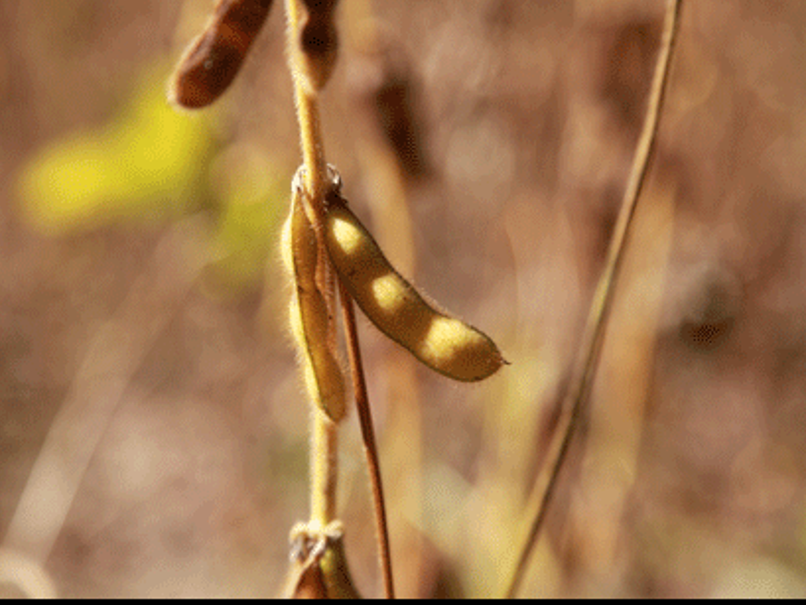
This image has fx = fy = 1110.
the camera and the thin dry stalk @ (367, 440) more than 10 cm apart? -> yes
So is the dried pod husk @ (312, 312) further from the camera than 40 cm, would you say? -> no
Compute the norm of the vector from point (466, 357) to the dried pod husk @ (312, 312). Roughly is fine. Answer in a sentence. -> It comes to 3 cm.
